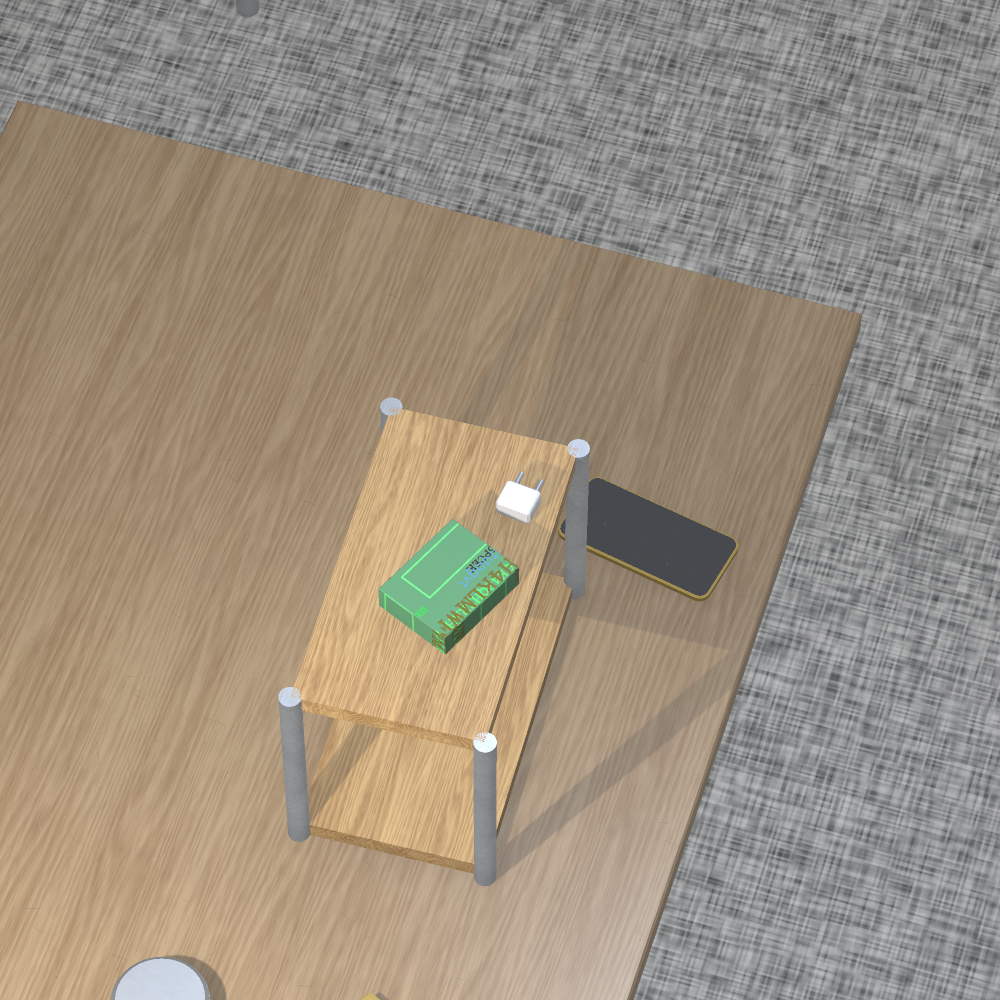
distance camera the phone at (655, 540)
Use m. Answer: Approx. 4.09m
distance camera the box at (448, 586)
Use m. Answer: Approx. 3.77m
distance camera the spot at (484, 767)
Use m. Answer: Approx. 3.73m
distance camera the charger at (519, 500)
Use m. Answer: Approx. 3.83m
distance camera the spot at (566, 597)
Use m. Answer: Approx. 4.05m
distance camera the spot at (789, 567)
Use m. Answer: Approx. 4.98m
